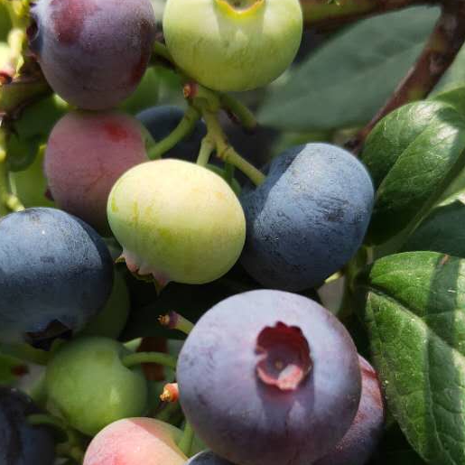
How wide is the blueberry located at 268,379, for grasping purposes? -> 16 millimeters
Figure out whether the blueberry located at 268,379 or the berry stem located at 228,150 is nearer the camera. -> the blueberry
